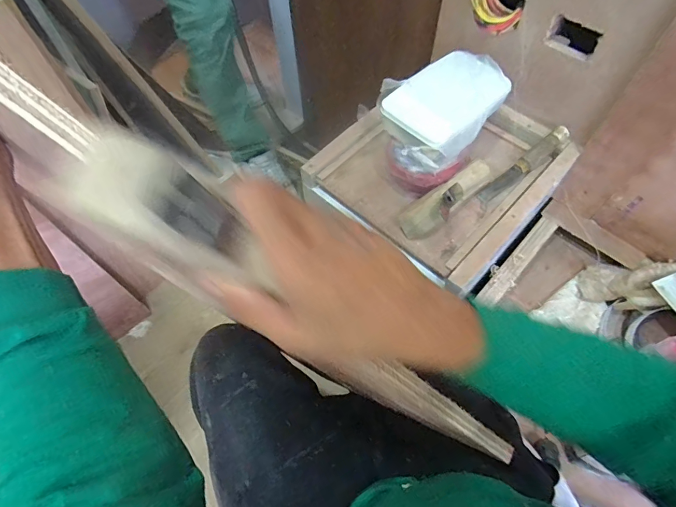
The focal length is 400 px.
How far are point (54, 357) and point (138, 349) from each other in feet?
3.12

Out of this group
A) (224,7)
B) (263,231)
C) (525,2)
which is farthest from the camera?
(224,7)

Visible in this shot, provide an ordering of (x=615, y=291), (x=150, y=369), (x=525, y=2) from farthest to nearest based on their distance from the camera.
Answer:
1. (x=150, y=369)
2. (x=615, y=291)
3. (x=525, y=2)

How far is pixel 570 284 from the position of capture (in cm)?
77.8

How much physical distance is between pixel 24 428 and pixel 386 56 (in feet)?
3.19

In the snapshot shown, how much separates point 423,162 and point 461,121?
0.09 m

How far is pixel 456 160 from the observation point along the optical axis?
0.67m

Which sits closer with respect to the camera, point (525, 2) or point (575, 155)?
point (525, 2)

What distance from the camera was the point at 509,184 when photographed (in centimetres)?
71.2

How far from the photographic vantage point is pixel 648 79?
592mm

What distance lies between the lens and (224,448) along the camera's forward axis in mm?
505

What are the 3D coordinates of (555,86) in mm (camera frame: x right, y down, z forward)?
(374, -286, 701)

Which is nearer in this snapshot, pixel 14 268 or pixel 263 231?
pixel 263 231

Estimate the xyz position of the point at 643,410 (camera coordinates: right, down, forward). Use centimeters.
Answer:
(22.2, 11.4, 28.5)

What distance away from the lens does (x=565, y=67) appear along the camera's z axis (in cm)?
67.2

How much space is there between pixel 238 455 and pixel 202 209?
1.283 ft

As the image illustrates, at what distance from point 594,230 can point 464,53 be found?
0.43 metres

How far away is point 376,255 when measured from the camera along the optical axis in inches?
10.06

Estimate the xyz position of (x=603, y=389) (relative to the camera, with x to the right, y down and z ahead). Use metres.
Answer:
(0.204, 0.104, 0.303)

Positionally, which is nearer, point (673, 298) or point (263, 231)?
point (263, 231)

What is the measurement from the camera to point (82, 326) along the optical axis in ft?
0.93

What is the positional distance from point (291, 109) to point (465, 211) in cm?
93.4

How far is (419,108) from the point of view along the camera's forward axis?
0.66m
